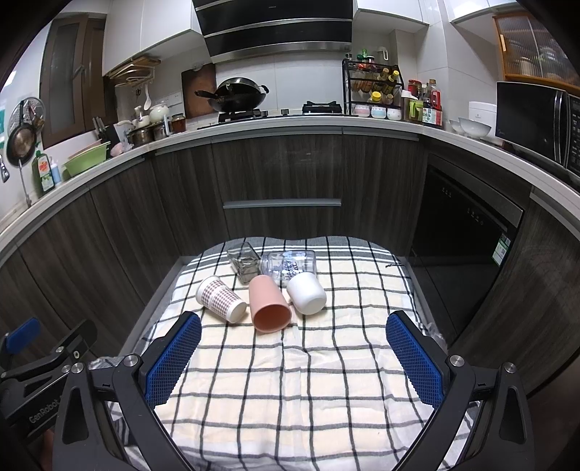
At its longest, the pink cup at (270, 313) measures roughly 5 inches.
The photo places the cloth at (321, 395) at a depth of 12 inches.
